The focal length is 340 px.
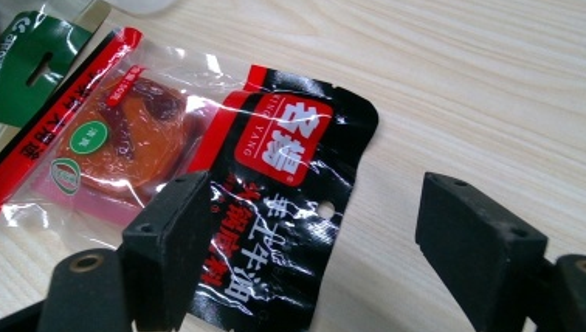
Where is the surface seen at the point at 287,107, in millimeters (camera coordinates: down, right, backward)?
(-26, -3, -149)

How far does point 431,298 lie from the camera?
5.10 inches

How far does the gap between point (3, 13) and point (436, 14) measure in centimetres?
26.6

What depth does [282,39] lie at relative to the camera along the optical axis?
19.7cm

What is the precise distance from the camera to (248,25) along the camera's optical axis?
204mm

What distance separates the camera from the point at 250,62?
19.0 cm

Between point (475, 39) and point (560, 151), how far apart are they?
7.5 centimetres

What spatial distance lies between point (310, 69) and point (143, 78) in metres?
0.087

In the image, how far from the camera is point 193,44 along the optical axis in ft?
0.653

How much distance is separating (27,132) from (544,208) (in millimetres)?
238

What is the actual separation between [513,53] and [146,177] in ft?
0.643

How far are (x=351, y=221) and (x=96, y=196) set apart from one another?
0.348 feet

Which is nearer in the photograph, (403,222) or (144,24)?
(403,222)

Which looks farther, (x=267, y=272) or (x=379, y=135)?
(x=379, y=135)

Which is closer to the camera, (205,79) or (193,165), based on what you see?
(193,165)

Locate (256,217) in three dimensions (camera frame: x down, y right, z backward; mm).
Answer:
(21, -15, -135)

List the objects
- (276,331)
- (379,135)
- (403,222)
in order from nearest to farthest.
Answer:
(276,331), (403,222), (379,135)

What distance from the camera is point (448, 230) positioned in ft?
0.280

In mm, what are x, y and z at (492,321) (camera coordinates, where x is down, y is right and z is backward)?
(32, 41, -70)

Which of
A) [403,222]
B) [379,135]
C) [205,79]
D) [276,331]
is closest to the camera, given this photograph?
[276,331]

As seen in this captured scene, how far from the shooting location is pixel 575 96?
169 mm

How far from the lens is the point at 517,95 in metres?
0.171

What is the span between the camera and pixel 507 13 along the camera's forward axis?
0.649 feet
